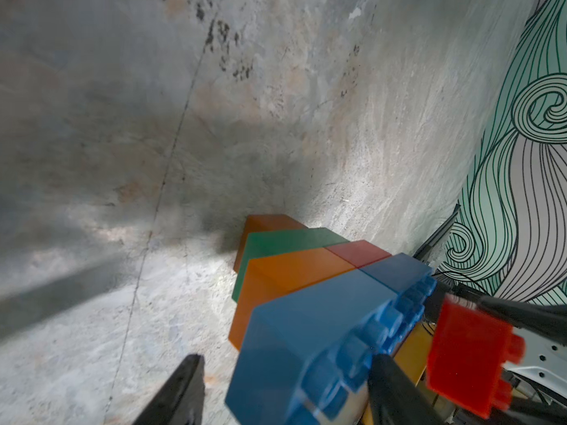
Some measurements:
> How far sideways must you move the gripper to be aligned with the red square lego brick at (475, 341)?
0.068 m to the right.
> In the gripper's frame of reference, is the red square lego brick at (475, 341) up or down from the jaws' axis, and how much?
0.004 m up.
